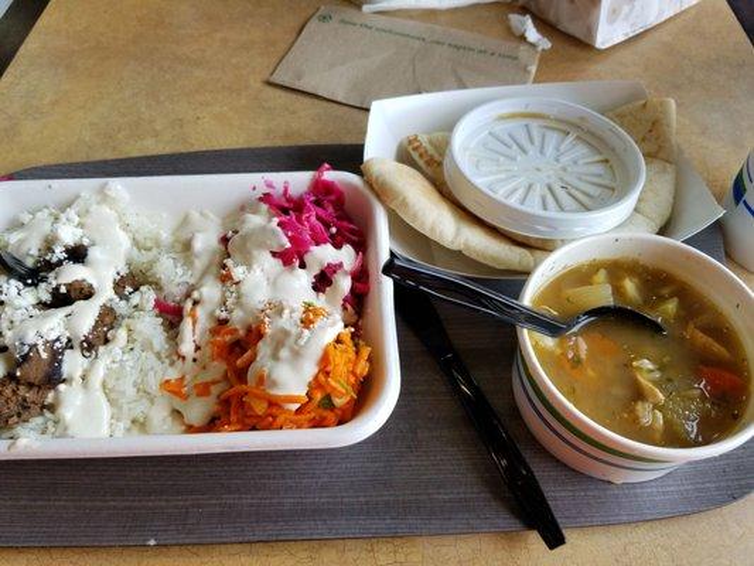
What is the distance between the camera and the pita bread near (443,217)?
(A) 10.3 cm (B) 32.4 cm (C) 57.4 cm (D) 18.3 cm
C
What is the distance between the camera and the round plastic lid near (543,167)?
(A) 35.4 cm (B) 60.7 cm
B
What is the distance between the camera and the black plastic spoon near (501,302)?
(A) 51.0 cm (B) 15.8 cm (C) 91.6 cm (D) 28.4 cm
A
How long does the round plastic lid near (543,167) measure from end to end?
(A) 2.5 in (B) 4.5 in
B
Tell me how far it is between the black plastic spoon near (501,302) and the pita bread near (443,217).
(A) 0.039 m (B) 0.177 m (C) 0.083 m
C
